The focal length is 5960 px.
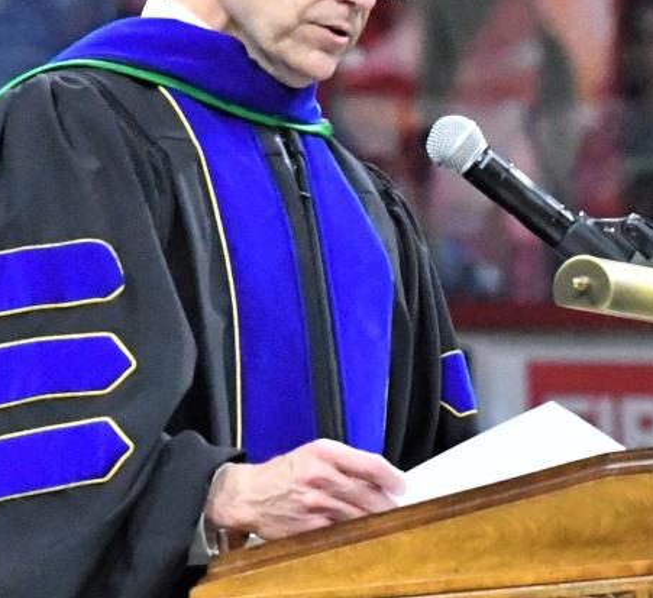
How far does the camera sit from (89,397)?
263 inches

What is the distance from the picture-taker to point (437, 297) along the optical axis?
26.7 ft

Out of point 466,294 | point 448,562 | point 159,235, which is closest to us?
point 448,562

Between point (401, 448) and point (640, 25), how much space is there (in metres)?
8.20

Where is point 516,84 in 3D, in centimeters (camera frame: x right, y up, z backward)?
(50, 56, -1561)

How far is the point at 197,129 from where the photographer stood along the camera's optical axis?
7428mm

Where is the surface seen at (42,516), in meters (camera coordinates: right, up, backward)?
(-0.31, -0.24, -6.58)

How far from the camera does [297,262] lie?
24.5ft

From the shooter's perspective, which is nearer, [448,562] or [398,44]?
[448,562]

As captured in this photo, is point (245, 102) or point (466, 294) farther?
point (466, 294)

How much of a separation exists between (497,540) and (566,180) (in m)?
9.70

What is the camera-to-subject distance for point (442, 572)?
5954 millimetres

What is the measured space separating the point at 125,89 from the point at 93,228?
0.56 meters

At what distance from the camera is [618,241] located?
21.4 ft

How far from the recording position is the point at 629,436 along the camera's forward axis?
573 inches

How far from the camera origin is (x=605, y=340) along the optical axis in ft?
48.5

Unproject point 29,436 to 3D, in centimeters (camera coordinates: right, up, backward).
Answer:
(-33, -15, -666)

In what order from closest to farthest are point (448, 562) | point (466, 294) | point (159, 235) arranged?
point (448, 562) → point (159, 235) → point (466, 294)

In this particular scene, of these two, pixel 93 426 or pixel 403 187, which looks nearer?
pixel 93 426

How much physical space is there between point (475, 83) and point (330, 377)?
26.9ft

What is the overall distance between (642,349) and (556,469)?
8974mm

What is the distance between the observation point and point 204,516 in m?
6.56

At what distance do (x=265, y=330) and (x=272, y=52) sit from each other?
0.44m
